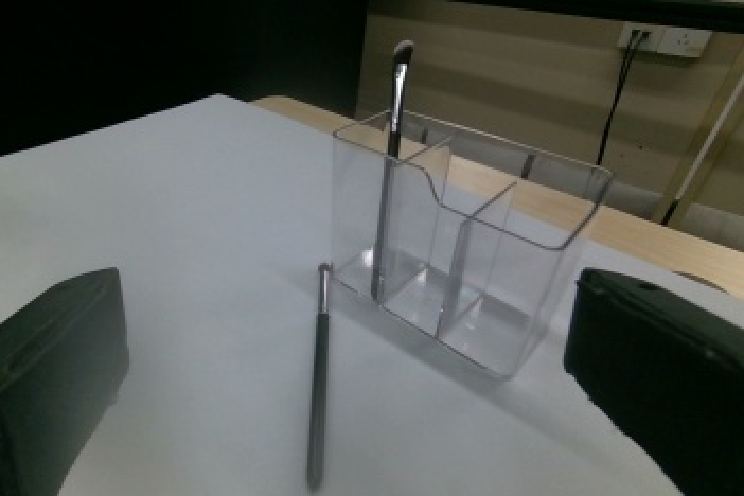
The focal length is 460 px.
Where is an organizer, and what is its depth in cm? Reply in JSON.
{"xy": [482, 272], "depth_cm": 21.8}
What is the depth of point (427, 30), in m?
1.451
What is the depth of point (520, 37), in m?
1.283
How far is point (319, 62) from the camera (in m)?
1.203
